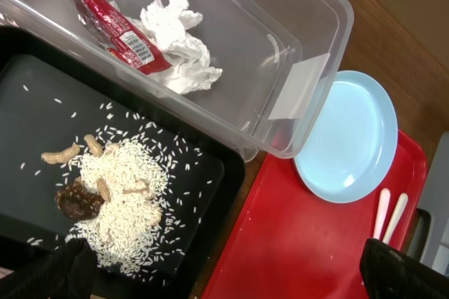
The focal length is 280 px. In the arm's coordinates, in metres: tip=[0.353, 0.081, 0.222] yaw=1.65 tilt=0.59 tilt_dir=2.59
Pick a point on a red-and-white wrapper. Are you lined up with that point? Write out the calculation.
Red-and-white wrapper: pixel (117, 32)
Where the gripper would land: (151, 186)
Error right in the picture: about -0.037 m
Error up in the picture: about 0.144 m
Picture right, in the arm's axes = (cos(yaw), sin(yaw)) = (cos(1.65), sin(1.65)) = (-0.079, 0.997)
Picture up, in the arm's axes = (-sin(yaw), cos(yaw)) = (-0.997, -0.079)
Move = error right * picture right + error up * picture up = -0.037 * (-0.079, 0.997) + 0.144 * (-0.997, -0.079) = (-0.141, -0.048) m
Goal = tip + move = (0.353, 0.081) + (-0.141, -0.048) = (0.212, 0.033) m
Distance to move = sqrt((-0.141)^2 + (-0.048)^2) = 0.149 m
Lined up (within 0.02 m)? 0.149 >= 0.02, so no
